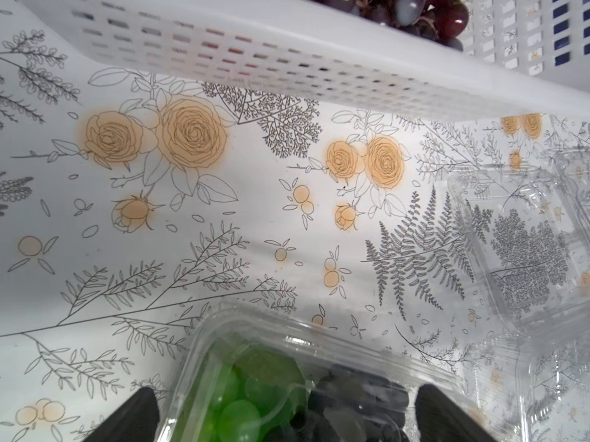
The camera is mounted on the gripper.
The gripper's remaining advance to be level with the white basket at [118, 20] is 2.1 inches.
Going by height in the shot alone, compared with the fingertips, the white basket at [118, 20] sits higher.
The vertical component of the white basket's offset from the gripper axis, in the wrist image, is 4.2 inches up.
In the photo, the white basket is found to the left of the gripper.
